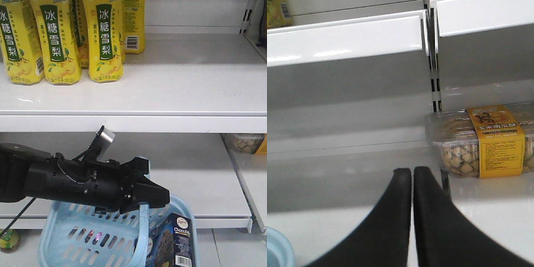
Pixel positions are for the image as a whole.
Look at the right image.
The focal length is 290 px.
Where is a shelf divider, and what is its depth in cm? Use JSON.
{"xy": [433, 72], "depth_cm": 59.9}
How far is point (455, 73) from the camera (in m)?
0.596
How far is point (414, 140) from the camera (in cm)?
65.6
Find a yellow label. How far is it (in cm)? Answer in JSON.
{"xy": [495, 139], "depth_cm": 46.7}
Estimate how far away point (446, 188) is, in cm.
50.7
